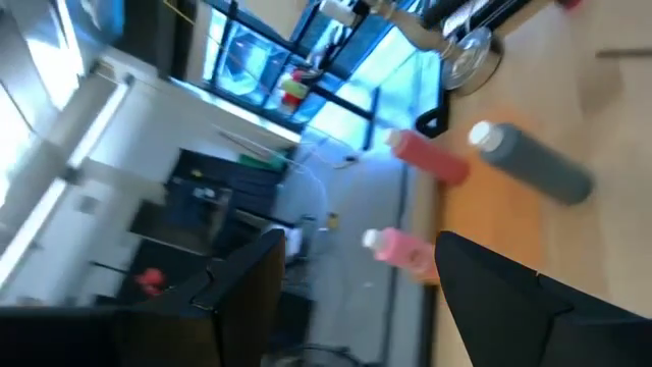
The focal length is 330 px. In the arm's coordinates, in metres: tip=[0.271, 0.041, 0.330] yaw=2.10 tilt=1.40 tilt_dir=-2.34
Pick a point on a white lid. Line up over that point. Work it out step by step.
White lid: at (485, 136)
Spot straight below the gripper: right of the image
Offset right in the image: about 0.005 m (measured parallel to the ground, though from here the point appears left of the landing spot)
Offset up in the image: about 0.229 m
Image right, in the arm's axes = (cos(yaw), sin(yaw)) = (cos(2.10), sin(2.10)) = (-0.505, 0.863)
Image up, in the arm's axes = (-sin(yaw), cos(yaw)) = (-0.863, -0.505)
Move = offset right * image right + offset up * image up = 0.005 * (-0.505, 0.863) + 0.229 * (-0.863, -0.505) = (-0.200, -0.111) m
Goal = tip + move = (0.271, 0.041) + (-0.200, -0.111) = (0.071, -0.070) m
Length of the move = sqrt((-0.200)^2 + (-0.111)^2) = 0.229 m
Lined up before moving (within 0.02 m)? 0.229 >= 0.02, so no
